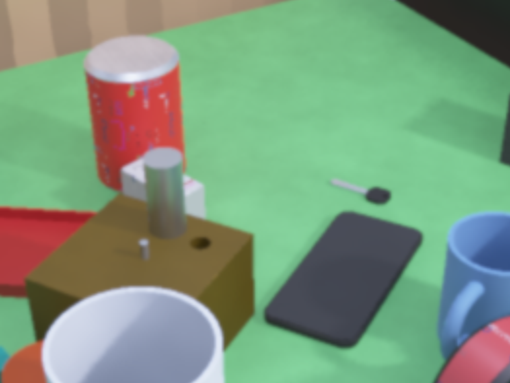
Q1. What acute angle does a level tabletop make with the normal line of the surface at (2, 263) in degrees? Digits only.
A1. 90

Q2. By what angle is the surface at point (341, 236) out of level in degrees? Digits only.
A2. 0

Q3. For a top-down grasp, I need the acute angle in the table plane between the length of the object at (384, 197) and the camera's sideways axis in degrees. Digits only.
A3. 31

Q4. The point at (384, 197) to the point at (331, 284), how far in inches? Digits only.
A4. 5

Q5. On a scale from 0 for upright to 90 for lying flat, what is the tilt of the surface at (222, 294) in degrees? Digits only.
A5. 0

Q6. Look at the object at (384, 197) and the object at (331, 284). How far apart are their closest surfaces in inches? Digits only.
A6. 1

